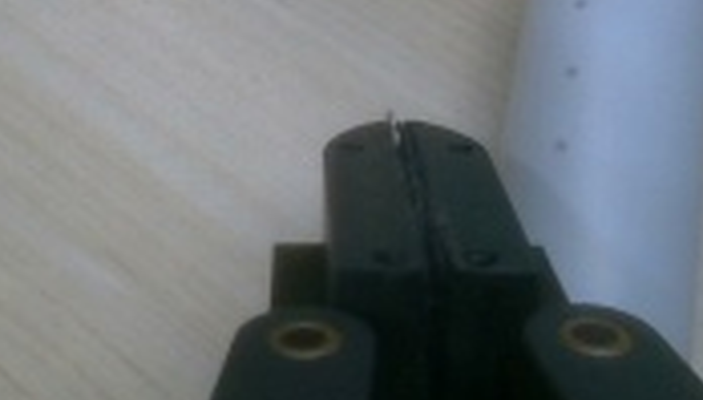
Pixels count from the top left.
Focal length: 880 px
(1) How far does the white electric toothbrush at (620,30) sit from the spot at (507,377)? Report lengths in inches.
Solution: Approximately 2.5 in.
(2) Which one is more in the foreground, the spot at (599,361) or the spot at (309,2)?
Solution: The spot at (599,361).
(3) Tell me the distance between the camera and the white electric toothbrush at (620,30). Report lengths in inches.
Solution: Approximately 4.8 in.
(4) What is the distance between the camera and the spot at (507,377)? Report lengths in inches.
Solution: Approximately 3.0 in.
(5) If you measured from the camera, would the spot at (224,159) or the spot at (628,98) be closer?
Solution: The spot at (628,98).
(6) Give me the depth of the spot at (434,296). Report lengths in inches.
Solution: Approximately 3.1 in.
